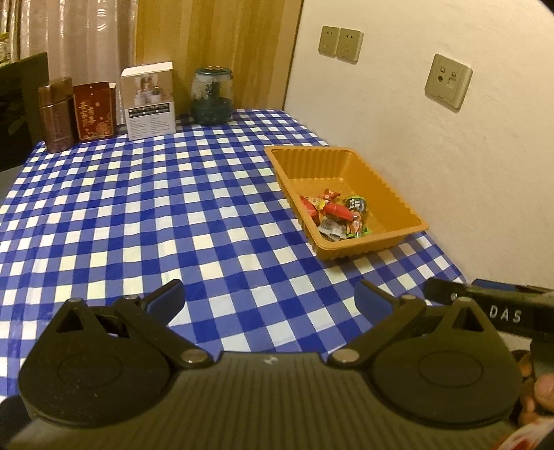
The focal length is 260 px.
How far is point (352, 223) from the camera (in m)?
0.41
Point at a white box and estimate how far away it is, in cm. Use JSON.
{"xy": [147, 86], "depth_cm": 52.8}
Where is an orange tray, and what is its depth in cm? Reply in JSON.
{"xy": [304, 171], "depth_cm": 53.8}
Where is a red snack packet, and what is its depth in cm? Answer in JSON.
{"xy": [337, 210], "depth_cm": 40.8}
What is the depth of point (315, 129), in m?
0.75
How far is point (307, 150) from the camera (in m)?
0.52
